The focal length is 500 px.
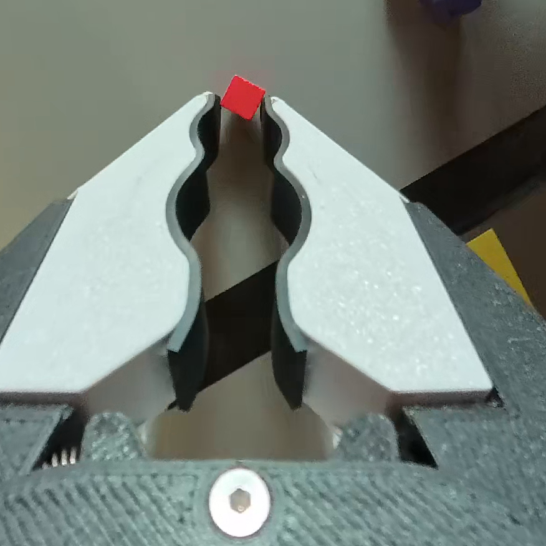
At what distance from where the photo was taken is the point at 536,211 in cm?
17.4

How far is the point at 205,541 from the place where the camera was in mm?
54

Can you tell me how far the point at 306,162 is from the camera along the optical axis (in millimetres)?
105

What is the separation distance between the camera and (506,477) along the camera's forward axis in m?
0.064

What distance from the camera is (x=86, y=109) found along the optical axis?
140 mm

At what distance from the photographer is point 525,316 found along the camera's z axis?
0.262 ft

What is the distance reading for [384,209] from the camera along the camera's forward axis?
96 millimetres

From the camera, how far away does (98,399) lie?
6.8 cm
